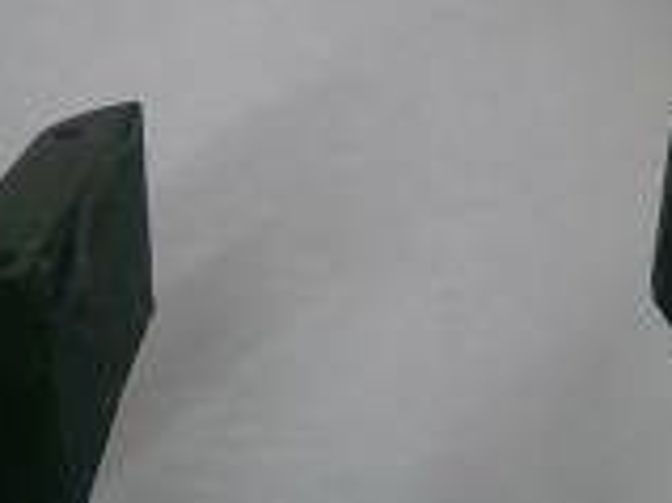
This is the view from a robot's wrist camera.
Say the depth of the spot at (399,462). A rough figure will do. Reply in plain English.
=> The spot at (399,462) lies at roughly 145 mm from the camera.
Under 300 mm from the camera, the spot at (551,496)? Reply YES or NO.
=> YES
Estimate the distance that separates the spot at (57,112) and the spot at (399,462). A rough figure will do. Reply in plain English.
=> The spot at (57,112) and the spot at (399,462) are 77 mm apart.
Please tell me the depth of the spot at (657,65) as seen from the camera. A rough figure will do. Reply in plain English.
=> Looking through the camera, the spot at (657,65) is about 190 mm away.
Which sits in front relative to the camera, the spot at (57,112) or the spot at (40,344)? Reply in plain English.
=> Of the spot at (57,112) and the spot at (40,344), the camera is closer to the spot at (40,344).
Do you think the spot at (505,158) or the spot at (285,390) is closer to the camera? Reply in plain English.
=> Measured from the camera, the closer of the spot at (505,158) and the spot at (285,390) is the spot at (285,390).
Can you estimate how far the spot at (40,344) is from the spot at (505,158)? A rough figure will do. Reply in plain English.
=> The spot at (40,344) lies at a distance from the spot at (505,158) of about 116 mm.
